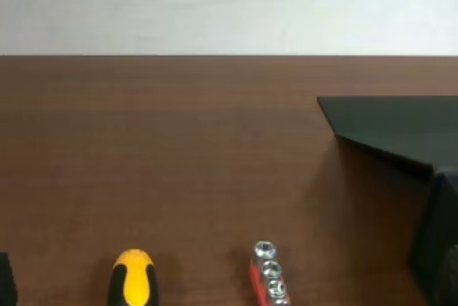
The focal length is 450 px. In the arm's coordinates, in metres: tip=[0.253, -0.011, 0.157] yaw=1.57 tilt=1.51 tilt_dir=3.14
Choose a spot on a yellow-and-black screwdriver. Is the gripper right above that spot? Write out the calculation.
Yellow-and-black screwdriver: at (134, 280)
Going straight down, the gripper lands: below the picture
Offset right in the picture ≈ -0.051 m
Offset up in the picture ≈ 0.115 m
Picture right, in the arm's axes = (cos(yaw), sin(yaw)) = (cos(1.57), sin(1.57)) = (0.001, 1.000)
Picture up, in the arm's axes = (-sin(yaw), cos(yaw)) = (-1.000, 0.001)
Move = offset right × picture right + offset up × picture up = -0.051 × (0.001, 1.000) + 0.115 × (-1.000, 0.001) = (-0.115, -0.051) m
Goal = tip + move = (0.253, -0.011) + (-0.115, -0.051) = (0.138, -0.062) m
Length of the move = √((-0.115)² + (-0.051)²) = 0.126 m
Lined up (within 0.02 m)? 0.126 ≥ 0.02, so no
